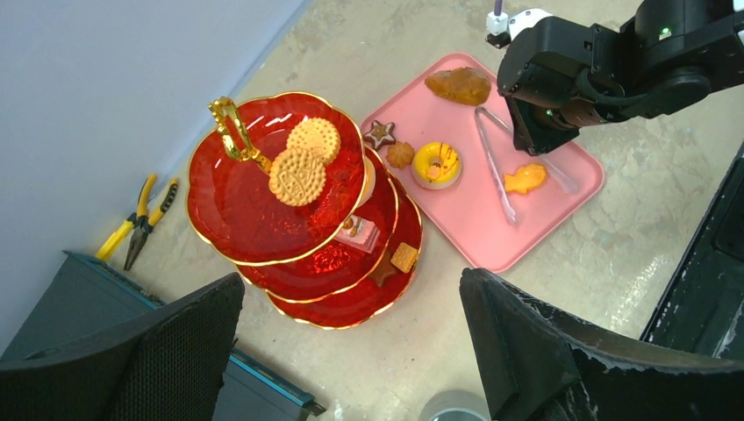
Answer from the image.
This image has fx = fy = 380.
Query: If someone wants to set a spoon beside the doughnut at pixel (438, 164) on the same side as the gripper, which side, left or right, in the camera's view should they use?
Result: left
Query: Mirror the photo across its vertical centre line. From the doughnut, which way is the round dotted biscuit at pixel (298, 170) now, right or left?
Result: right
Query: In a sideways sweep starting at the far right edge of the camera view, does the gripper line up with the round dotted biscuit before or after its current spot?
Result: after
